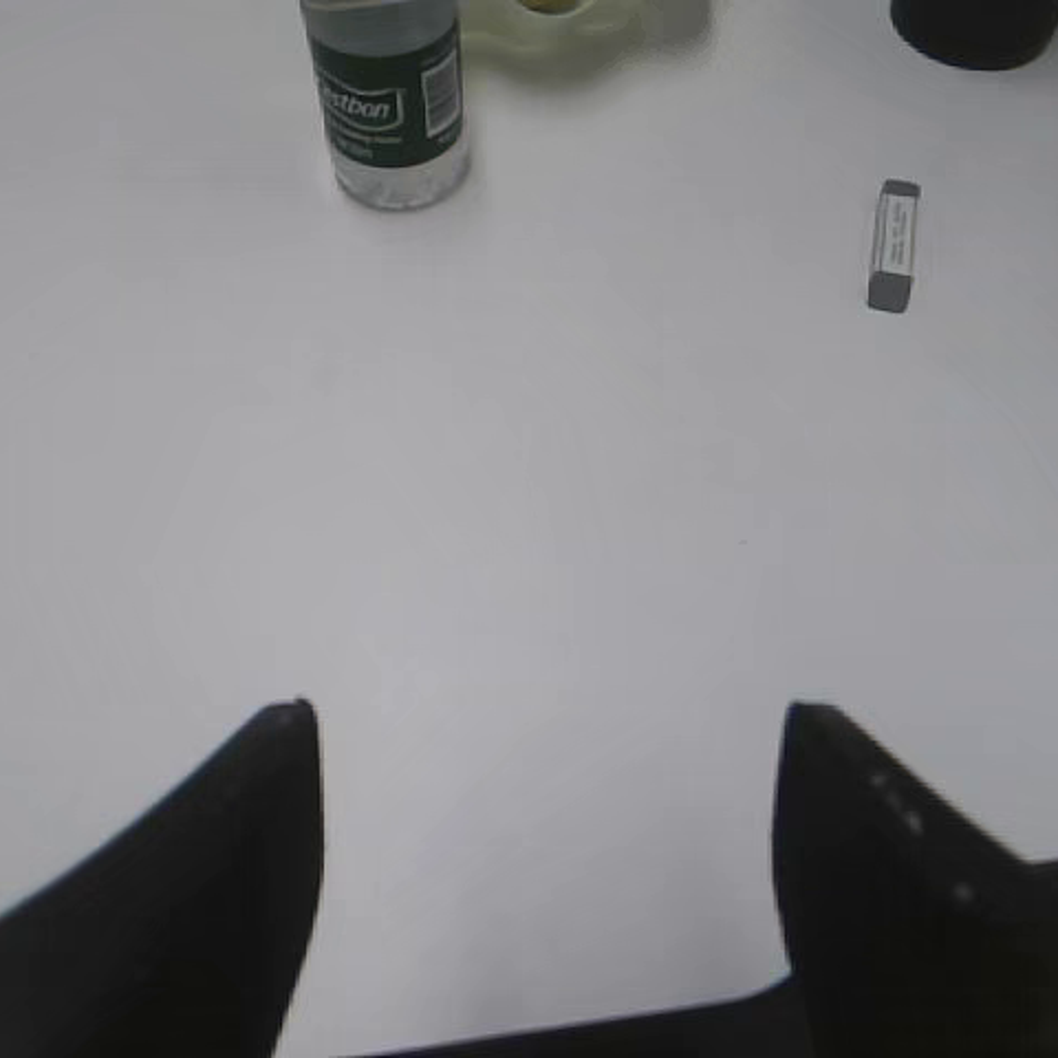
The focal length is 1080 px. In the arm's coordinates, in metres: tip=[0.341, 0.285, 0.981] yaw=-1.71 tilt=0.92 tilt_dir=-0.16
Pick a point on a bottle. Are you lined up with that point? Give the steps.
Bottle: at (382, 54)
Going straight down, the gripper lands at: (512, 1021)
Gap right in the picture ≈ -0.055 m
Gap up in the picture ≈ 0.310 m
Picture right, in the arm's axes = (cos(yaw), sin(yaw)) = (cos(-1.71), sin(-1.71)) = (-0.139, -0.990)
Picture up, in the arm's axes = (-sin(yaw), cos(yaw)) = (0.990, -0.139)
Move = gap right × picture right + gap up × picture up = -0.055 × (-0.139, -0.990) + 0.310 × (0.990, -0.139) = (0.315, 0.011) m
Goal = tip + move = (0.341, 0.285) + (0.315, 0.011) = (0.656, 0.296) m
Distance to move = √(0.315² + 0.011²) = 0.315 m
Lined up (within 0.02 m)? 0.315 ≥ 0.02, so no
